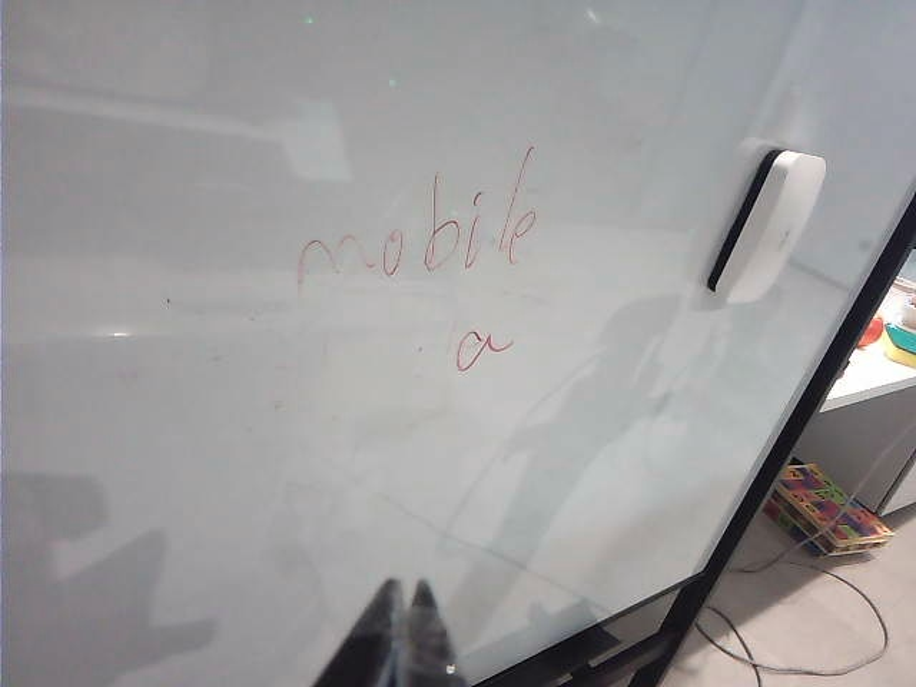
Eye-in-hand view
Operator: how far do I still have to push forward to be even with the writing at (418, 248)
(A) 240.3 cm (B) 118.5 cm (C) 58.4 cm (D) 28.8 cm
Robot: D
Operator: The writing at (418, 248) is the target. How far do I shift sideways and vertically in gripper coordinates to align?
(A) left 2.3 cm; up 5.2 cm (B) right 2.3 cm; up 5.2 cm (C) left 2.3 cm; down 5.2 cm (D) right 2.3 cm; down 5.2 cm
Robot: C
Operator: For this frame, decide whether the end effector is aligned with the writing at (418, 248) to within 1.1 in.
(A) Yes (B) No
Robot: B
